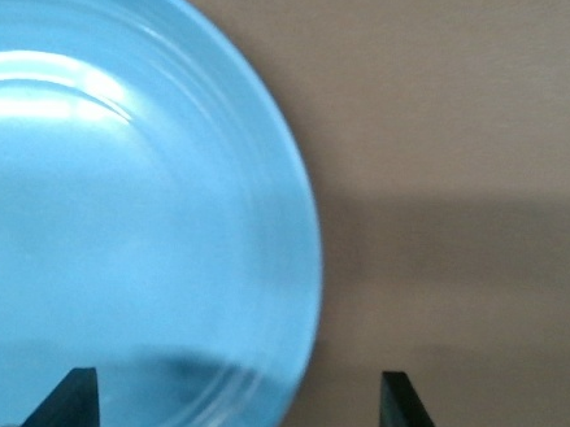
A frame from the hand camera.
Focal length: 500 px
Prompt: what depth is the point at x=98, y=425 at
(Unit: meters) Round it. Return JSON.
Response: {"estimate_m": 0.15}

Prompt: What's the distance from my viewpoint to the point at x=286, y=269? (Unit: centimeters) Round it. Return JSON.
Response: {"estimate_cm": 16}

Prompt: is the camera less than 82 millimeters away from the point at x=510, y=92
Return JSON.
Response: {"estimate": false}

